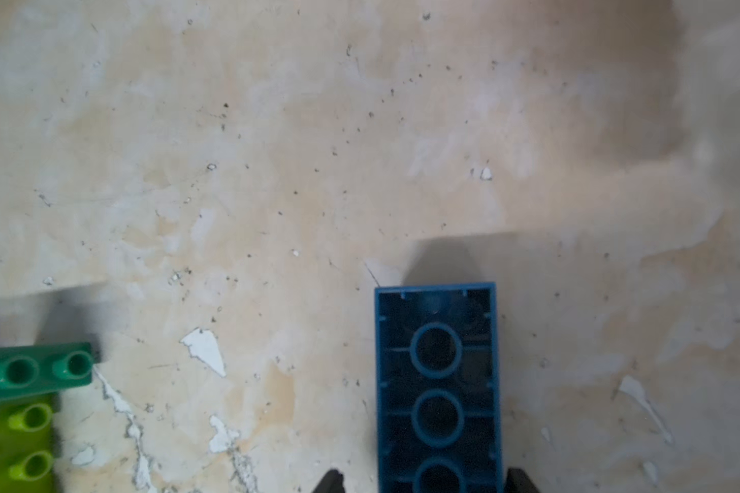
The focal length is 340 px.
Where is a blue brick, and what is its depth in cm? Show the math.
Location: (441, 482)
Edges: (378, 425), (499, 423)
Size in pixels = sqrt((499 - 378)^2 + (425 - 423)^2) = 121 px
Real size ≈ 3.2 cm
Distance from the camera = focal length * real size / size in pixels = 340 * 3.2 / 121 = 9.0 cm
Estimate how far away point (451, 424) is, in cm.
9.5
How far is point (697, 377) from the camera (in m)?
0.10
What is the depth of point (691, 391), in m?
0.10
